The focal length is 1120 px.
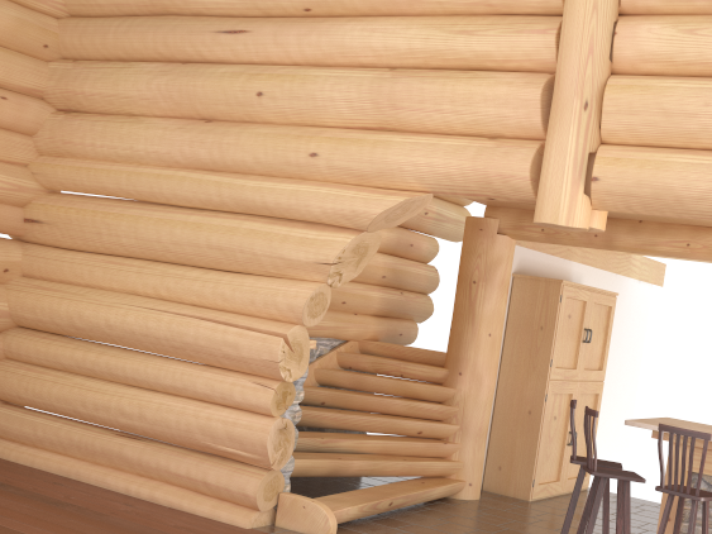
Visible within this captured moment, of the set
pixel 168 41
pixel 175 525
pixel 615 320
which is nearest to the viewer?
pixel 175 525

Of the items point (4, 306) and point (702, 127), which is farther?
point (4, 306)

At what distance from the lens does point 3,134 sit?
10.1 metres

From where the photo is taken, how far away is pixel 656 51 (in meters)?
7.46

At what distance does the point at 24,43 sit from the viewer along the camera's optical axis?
10.2 m

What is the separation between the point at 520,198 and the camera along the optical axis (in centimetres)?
792

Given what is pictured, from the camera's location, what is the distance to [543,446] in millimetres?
12014

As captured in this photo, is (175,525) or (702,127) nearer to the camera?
(702,127)

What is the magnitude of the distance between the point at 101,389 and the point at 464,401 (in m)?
3.78

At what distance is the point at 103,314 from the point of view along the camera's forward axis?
9.61m

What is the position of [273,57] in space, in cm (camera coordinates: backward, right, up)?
(-919, -66, 169)

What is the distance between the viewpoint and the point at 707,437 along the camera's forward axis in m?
7.85

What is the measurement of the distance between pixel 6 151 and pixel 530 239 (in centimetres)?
513

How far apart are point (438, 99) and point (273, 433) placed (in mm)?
2845

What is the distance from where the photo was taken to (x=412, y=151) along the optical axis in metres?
8.28

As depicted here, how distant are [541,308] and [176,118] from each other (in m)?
4.58

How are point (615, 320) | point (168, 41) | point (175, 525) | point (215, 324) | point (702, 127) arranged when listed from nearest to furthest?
1. point (702, 127)
2. point (175, 525)
3. point (215, 324)
4. point (168, 41)
5. point (615, 320)

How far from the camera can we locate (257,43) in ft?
30.3

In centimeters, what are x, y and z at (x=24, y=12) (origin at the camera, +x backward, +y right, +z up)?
(-1013, -294, 226)

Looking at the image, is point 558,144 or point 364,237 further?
point 364,237

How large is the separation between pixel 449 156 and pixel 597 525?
4.78 metres

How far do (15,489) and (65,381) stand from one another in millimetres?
1243

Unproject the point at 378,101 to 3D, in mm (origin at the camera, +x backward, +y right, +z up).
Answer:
(-8494, 174, 1241)
